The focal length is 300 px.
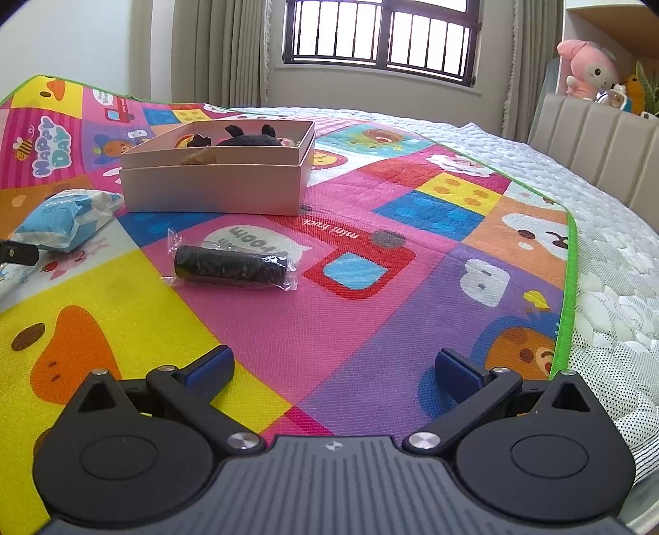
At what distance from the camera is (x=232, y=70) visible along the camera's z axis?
1.670 m

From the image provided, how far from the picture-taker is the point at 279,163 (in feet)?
0.858

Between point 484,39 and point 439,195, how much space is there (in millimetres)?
2211

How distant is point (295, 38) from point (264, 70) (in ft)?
1.194

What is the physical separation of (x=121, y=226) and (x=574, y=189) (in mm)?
942

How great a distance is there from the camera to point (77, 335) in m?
0.135

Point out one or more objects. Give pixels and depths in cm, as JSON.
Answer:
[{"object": "box", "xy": [214, 181], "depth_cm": 26.8}]

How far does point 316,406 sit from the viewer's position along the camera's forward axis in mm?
131

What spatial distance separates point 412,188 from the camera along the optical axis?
373mm

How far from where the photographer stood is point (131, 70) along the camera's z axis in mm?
1033

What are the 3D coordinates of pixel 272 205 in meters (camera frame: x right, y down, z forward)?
(-0.060, -0.069, 0.284)

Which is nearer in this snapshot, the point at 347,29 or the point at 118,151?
the point at 118,151

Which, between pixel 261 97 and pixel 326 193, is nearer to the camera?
pixel 326 193

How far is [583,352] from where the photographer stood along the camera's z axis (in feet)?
0.538

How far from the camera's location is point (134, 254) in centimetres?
21.8

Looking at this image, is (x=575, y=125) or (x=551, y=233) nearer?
(x=551, y=233)

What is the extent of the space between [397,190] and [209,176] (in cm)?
22.2

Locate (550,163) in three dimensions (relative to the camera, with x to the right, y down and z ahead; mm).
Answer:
(823, -435, 900)
